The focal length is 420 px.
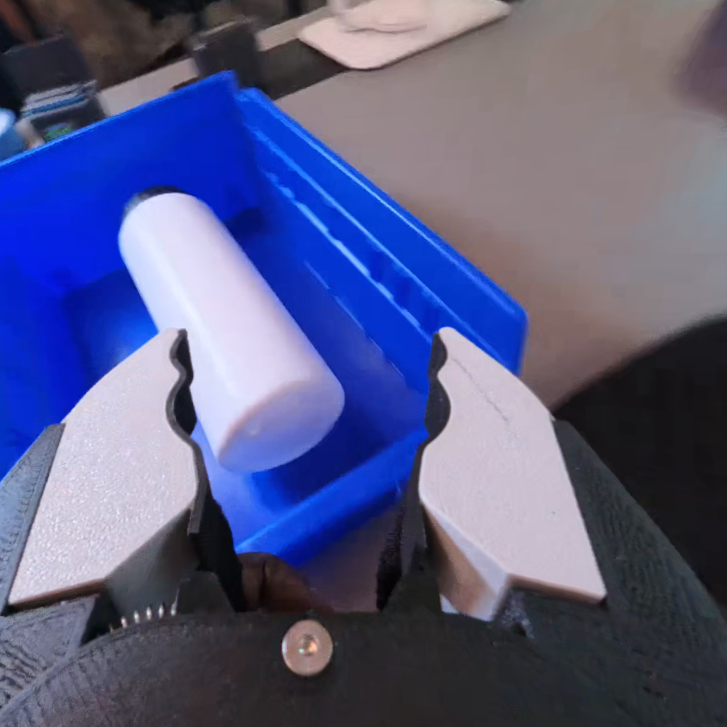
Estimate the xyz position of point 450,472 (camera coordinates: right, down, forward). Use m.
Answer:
(0.015, 0.020, 0.079)

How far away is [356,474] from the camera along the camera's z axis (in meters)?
0.184

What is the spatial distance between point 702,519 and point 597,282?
0.159 meters

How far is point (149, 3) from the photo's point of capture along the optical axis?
4.685 feet

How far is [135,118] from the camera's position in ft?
0.879

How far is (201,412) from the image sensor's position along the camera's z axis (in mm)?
178

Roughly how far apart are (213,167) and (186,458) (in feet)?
1.031

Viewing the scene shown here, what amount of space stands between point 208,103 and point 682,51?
0.475 metres

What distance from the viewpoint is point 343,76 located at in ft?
1.593

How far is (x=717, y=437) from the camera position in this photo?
0.228m

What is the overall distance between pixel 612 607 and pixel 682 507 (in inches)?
7.31

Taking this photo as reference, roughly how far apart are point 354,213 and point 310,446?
0.415 feet

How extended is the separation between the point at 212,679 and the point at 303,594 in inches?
6.64

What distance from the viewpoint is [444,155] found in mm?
392

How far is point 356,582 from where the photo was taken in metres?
0.208

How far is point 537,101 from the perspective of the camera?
431 millimetres

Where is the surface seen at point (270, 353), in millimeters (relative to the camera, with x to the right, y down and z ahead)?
(-42, -5, 178)

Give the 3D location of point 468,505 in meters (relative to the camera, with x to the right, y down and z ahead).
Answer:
(0.017, 0.024, 0.074)
